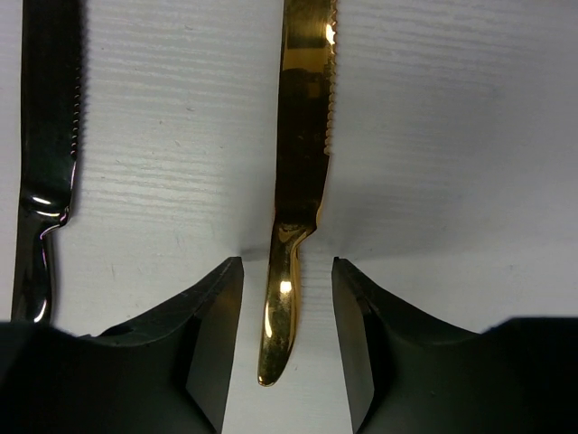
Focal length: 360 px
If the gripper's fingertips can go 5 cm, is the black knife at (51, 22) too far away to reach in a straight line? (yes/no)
Yes
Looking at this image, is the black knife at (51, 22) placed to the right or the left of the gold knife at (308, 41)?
Left
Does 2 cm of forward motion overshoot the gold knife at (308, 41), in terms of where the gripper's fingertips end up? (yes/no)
No
